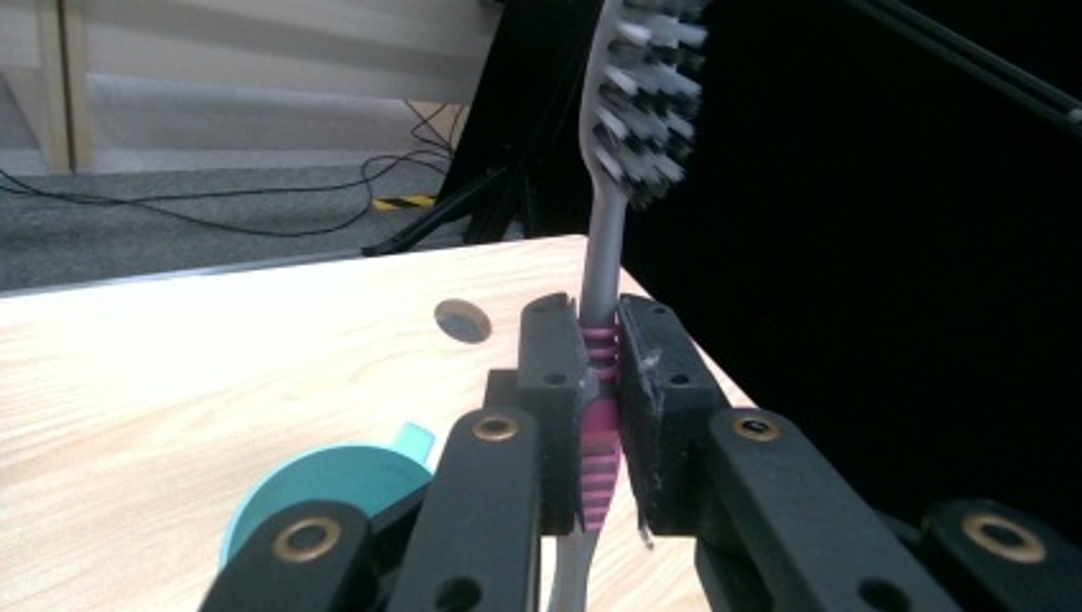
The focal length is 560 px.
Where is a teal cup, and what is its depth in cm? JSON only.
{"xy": [358, 475], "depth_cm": 23.5}
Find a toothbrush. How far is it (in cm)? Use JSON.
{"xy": [641, 90], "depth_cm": 8.2}
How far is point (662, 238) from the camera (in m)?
1.307
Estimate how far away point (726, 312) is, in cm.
123.4
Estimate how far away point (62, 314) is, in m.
0.313
